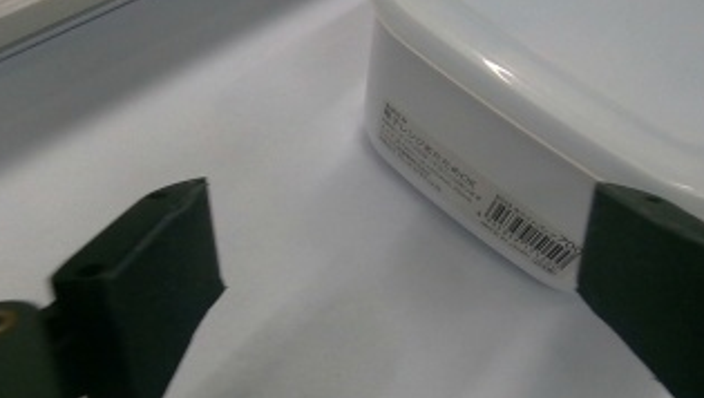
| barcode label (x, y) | column 535, row 235 |
